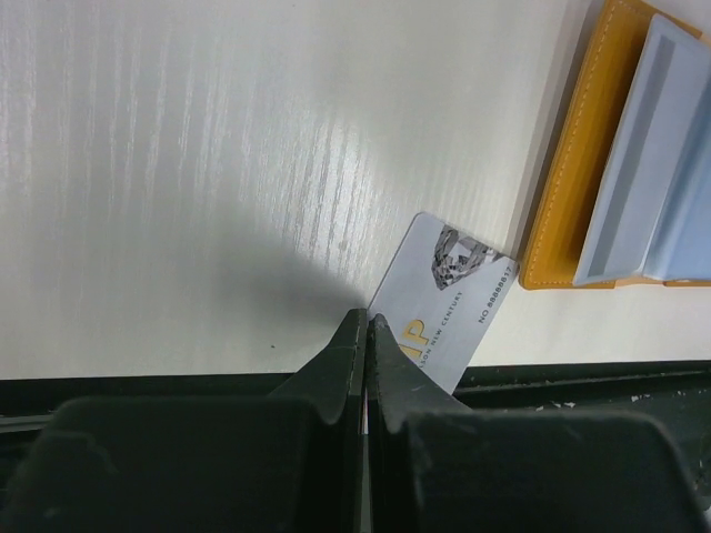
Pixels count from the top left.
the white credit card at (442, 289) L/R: right
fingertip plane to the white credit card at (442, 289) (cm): 1.5
